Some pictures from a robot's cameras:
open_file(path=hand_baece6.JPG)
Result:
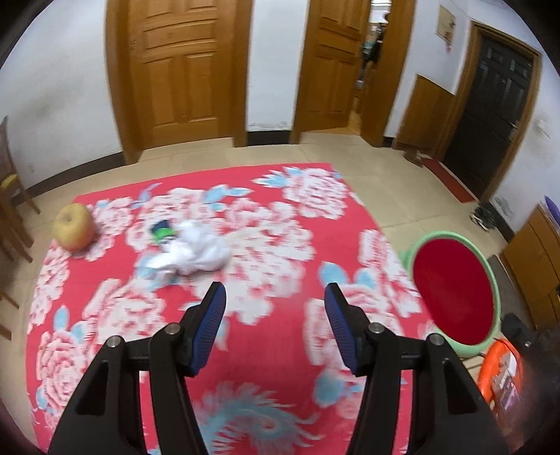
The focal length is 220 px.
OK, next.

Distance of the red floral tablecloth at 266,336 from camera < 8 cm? No.
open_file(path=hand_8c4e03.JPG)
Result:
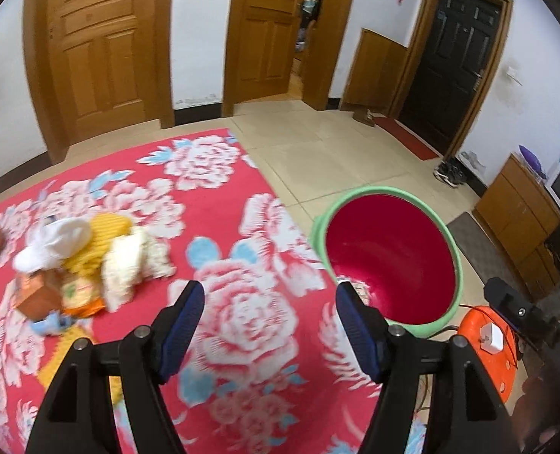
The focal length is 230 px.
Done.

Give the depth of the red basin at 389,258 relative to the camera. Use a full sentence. The depth of the red basin at 389,258 is 44.3 cm.
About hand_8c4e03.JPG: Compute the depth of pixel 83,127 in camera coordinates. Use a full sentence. From where the picture was taken, pixel 83,127 is about 112.8 cm away.
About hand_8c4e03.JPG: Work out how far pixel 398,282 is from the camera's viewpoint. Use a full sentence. From the lens, pixel 398,282 is about 44.3 cm away.
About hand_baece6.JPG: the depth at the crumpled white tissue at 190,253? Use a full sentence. The crumpled white tissue at 190,253 has a depth from the camera of 19.8 cm.
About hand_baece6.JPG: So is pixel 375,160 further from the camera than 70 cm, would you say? Yes.
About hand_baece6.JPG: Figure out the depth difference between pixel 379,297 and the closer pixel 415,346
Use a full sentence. Relative to the camera, pixel 379,297 is deeper than pixel 415,346 by 16.0 cm.
